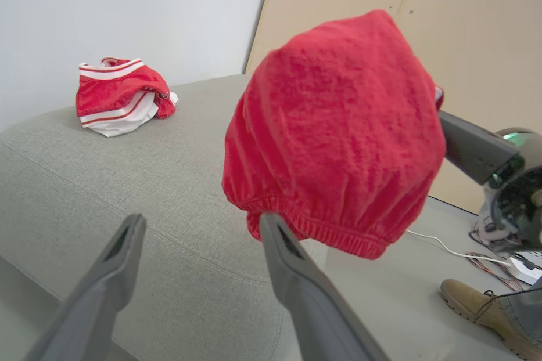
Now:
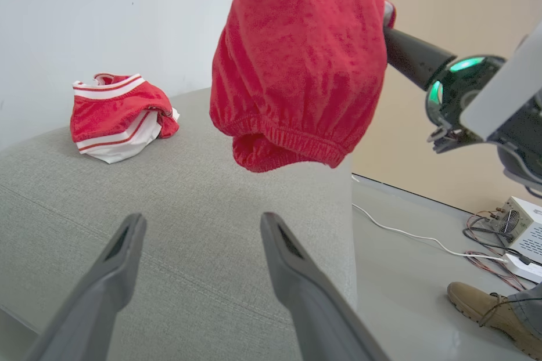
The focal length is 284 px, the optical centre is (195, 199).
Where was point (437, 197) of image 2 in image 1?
[446, 198]
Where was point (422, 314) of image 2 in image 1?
[411, 307]
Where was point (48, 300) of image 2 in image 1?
[48, 252]
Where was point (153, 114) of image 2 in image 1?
[150, 94]
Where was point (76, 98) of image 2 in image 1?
[81, 78]
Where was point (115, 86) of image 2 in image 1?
[116, 68]
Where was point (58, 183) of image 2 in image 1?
[61, 151]
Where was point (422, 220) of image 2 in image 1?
[427, 220]
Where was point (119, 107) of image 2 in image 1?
[119, 86]
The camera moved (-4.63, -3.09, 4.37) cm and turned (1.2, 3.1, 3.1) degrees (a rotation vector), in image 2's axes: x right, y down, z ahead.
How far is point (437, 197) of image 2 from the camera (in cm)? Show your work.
Same point in image 1: (446, 198)
Lens distortion: too large to triangulate
Depth by eye ≈ 142.3 cm
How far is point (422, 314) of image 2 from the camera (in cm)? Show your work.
Same point in image 1: (411, 307)
Lens distortion: too large to triangulate
Depth by eye ≈ 77.9 cm
